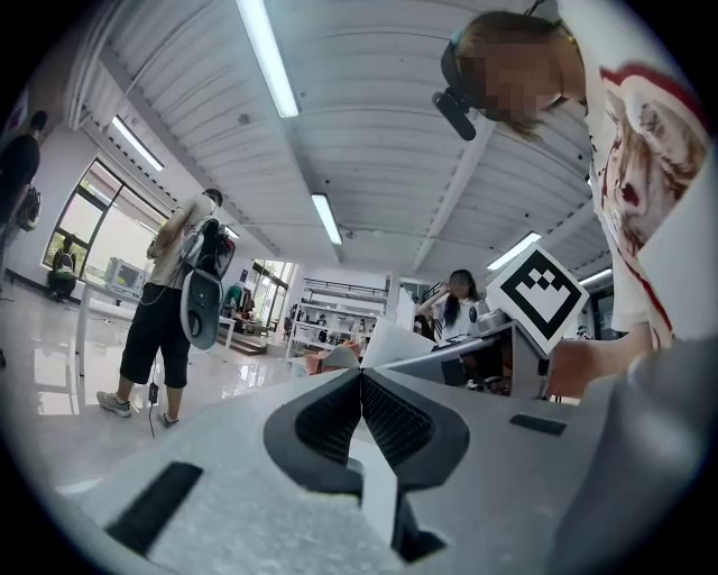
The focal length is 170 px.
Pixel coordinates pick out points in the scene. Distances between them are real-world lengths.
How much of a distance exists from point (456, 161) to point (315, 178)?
1806 mm

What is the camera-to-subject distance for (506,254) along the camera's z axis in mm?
2194

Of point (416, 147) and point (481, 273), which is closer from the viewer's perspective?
point (416, 147)

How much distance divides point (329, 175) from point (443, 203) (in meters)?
1.620

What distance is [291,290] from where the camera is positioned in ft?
15.890

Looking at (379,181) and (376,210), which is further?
(376,210)

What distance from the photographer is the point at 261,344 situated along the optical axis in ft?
12.859

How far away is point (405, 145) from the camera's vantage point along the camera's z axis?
1486mm

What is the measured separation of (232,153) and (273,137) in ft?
2.456

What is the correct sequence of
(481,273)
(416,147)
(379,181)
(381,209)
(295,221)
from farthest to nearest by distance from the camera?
(481,273) → (295,221) → (381,209) → (379,181) → (416,147)

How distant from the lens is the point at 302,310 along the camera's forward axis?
3.700 metres

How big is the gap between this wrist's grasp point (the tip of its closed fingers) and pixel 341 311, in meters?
3.526

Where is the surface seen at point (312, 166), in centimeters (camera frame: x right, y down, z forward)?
(-61.4, -157.6, 192.2)

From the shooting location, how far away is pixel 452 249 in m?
3.164

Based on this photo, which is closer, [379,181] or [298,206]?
[379,181]

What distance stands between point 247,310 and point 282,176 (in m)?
4.146

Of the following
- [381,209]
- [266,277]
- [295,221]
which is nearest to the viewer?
[381,209]

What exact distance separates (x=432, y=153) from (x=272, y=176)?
2196 millimetres

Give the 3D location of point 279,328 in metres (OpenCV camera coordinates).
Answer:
(-2.425, 1.295, 4.838)

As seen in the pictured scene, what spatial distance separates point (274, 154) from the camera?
1.740 m

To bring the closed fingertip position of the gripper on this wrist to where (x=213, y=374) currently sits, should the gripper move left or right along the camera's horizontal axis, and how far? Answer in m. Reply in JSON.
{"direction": "left", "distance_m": 2.035}

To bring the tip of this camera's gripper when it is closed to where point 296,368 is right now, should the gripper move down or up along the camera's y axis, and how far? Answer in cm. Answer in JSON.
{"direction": "down", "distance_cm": 151.3}

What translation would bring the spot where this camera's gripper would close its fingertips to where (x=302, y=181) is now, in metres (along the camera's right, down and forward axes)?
(-0.738, -1.406, 1.811)

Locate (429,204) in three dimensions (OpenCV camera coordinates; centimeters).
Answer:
(102.9, -119.8, 225.1)

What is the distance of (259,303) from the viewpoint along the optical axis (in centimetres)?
472.5

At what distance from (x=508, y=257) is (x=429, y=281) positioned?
6.674 feet

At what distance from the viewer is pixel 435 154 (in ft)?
4.925
